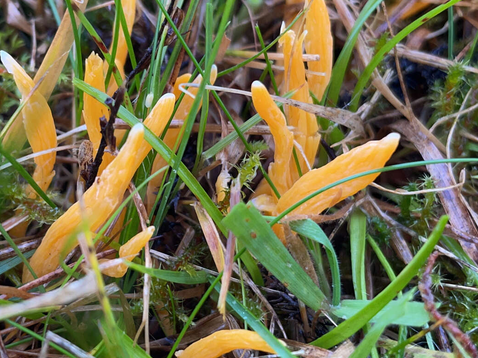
Using depth, how far is the narrow grass leaf at (385, 294) from the curved fungus club at (100, 192), in inches? Round it.
Answer: Estimated: 2 inches.
what depth is the dry brown grass blade at (65, 23) at
(in inches) Round it.
Answer: It's 5 inches away.
Find the depth of the curved fungus club at (100, 192). (in inches) Round it.
Answer: Close to 4 inches.
